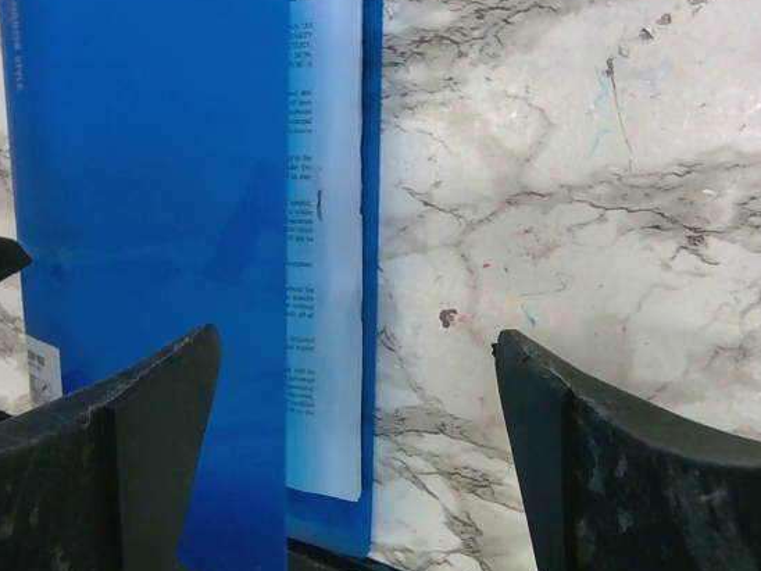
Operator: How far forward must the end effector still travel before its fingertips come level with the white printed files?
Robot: roughly 10.9 cm
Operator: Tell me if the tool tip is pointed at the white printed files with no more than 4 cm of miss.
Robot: no
